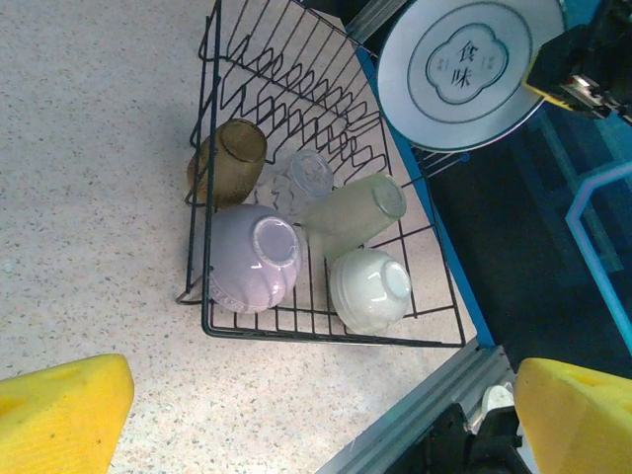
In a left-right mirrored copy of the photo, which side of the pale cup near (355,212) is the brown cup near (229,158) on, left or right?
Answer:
Right.
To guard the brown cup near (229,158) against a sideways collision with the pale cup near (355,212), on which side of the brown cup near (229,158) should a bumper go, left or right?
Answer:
Right.
